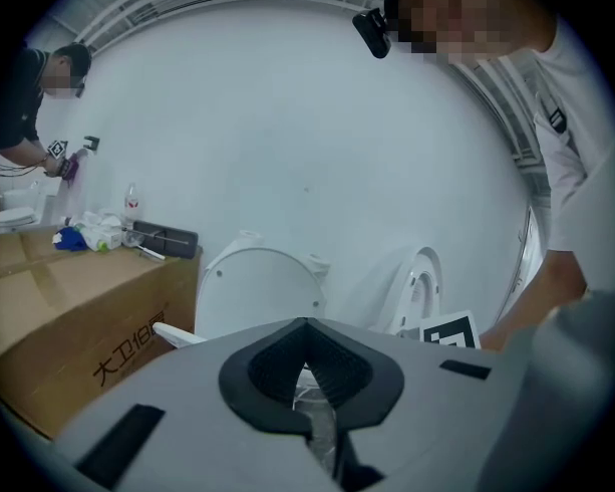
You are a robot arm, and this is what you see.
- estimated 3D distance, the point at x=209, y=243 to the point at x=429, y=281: 111.0 centimeters
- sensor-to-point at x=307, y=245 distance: 66.8 centimeters
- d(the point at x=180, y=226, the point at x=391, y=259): 106.6 centimeters
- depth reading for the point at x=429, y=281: 66.1 centimeters
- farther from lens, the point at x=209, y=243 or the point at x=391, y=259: the point at x=391, y=259
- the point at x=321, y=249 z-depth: 67.8 centimeters
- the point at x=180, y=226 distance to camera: 59.5 centimeters
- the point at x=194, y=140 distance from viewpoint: 52.4 centimeters
